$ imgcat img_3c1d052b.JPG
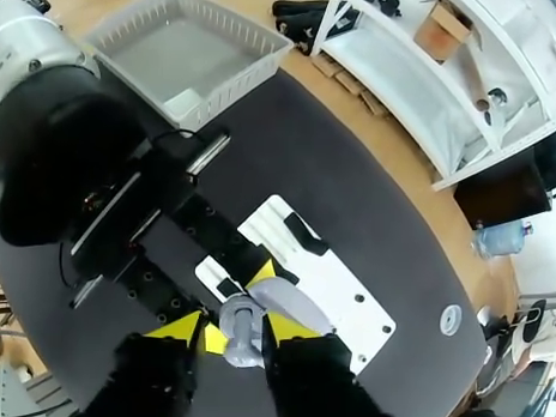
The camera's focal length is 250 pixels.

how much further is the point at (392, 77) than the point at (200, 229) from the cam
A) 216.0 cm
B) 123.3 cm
B
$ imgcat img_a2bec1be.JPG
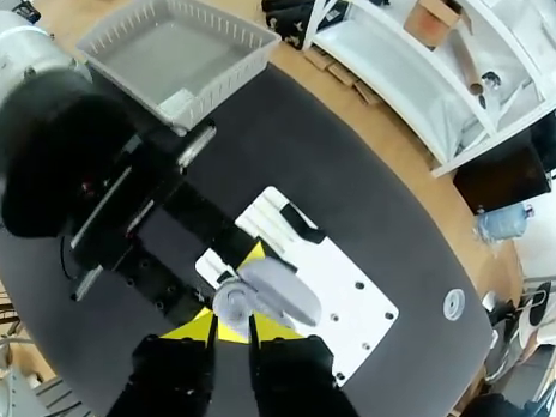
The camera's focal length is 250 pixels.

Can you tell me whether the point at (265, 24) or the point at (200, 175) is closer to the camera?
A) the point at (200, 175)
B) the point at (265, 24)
A
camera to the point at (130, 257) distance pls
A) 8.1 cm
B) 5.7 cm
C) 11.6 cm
C
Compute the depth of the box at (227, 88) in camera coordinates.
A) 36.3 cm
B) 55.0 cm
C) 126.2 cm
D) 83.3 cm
A
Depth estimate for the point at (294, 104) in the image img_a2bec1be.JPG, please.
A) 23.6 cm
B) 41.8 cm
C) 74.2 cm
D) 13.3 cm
B
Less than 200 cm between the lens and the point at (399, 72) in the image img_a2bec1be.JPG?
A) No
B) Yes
B
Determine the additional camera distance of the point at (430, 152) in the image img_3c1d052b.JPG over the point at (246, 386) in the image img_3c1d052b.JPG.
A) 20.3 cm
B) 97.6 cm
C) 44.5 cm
B
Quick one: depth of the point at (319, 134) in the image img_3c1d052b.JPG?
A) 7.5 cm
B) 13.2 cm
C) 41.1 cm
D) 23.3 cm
C
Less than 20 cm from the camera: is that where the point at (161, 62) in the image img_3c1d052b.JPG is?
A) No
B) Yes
A
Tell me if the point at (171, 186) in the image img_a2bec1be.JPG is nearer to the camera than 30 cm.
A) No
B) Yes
B
